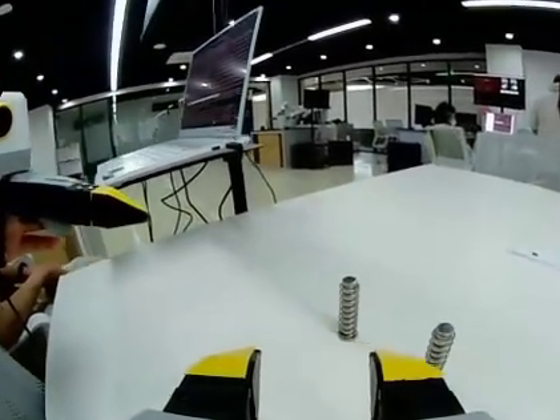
The estimated depth of the spot at pixel 500,219 from the camera is forty-two centimetres.
The direct distance between the spot at pixel 452,320 and the little at 440,343 works out to ten centimetres.
The camera's distance to the little at 440,343 comes out to fourteen centimetres.
The range offset of the spot at pixel 351,243 beyond the spot at pixel 452,320 is eighteen centimetres.
Ranking the spot at pixel 454,142 and the spot at pixel 335,69 by depth, the farther comes out as the spot at pixel 335,69.
In this image, the depth of the spot at pixel 342,174 is roughly four hundred sixty-three centimetres.
The spot at pixel 383,328 sits twenty-two centimetres from the camera.
